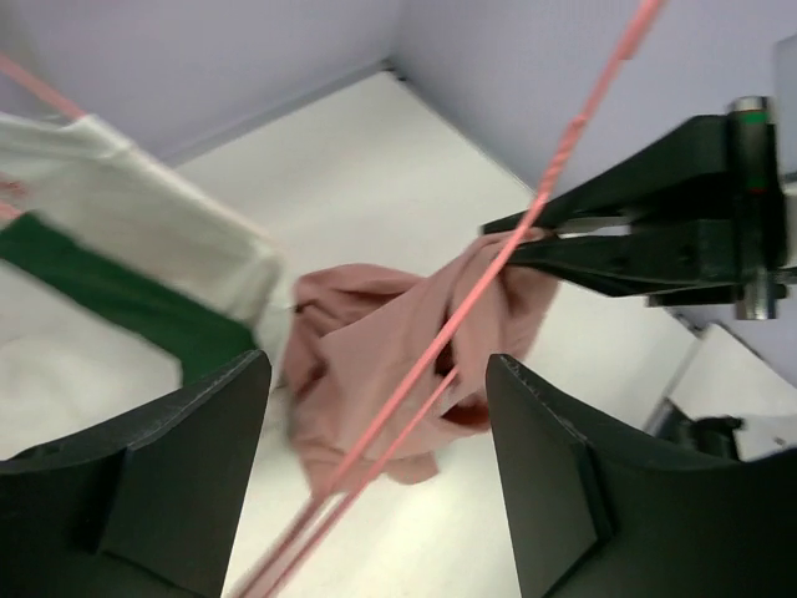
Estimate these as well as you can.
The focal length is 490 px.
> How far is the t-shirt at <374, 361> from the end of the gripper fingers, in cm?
roughly 21.8 centimeters
